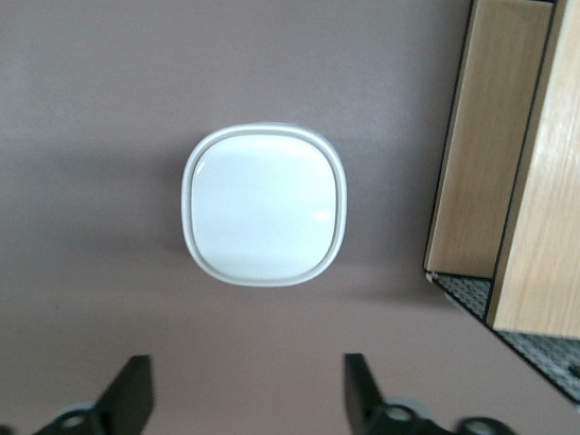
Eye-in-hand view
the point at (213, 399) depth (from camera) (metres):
0.499
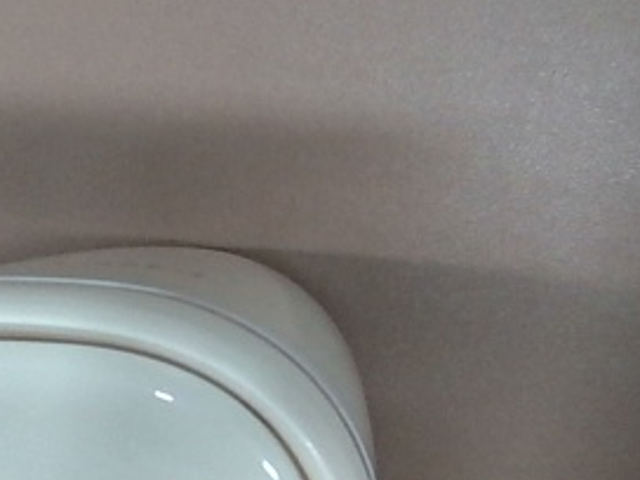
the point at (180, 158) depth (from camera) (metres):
0.279
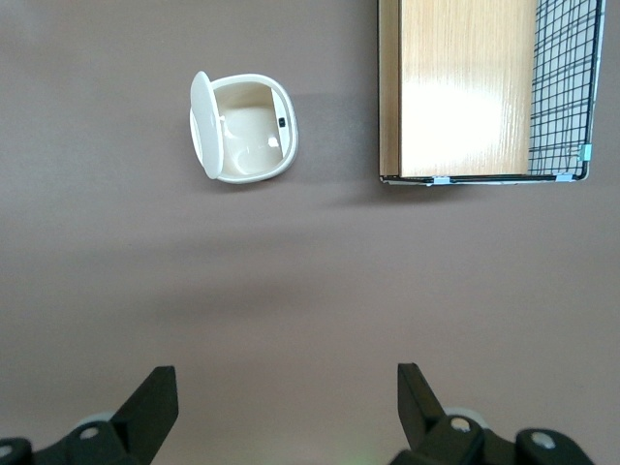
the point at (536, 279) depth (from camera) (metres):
0.633
